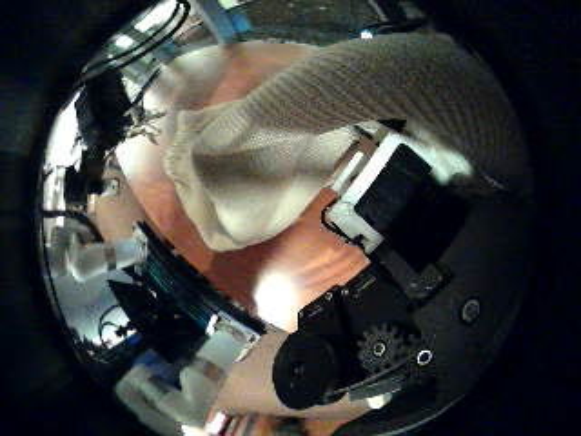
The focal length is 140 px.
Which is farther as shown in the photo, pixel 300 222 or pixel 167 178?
pixel 167 178

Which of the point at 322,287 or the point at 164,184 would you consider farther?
the point at 164,184

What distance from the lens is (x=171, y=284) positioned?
326mm

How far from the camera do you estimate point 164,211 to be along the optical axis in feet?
0.85

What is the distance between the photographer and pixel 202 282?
34.8 cm

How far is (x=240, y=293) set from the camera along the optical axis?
0.23m

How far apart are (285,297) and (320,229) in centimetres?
13.4

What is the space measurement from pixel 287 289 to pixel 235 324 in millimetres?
225

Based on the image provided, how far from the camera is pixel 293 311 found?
0.22 metres

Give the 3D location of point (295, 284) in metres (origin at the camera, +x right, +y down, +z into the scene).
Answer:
(0.015, 0.119, 0.218)

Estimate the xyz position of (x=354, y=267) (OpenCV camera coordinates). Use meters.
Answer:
(0.114, 0.088, 0.203)

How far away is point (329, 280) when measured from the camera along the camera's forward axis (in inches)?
8.24

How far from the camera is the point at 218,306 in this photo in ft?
1.00

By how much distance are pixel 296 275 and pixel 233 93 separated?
401 millimetres

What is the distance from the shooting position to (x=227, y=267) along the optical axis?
235 millimetres

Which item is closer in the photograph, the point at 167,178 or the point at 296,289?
the point at 296,289

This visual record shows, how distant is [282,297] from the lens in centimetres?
22.1

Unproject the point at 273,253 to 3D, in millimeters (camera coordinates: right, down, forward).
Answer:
(-21, 65, 223)

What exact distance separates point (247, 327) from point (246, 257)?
0.23m

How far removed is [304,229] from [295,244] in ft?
0.09

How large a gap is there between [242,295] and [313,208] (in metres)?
0.21
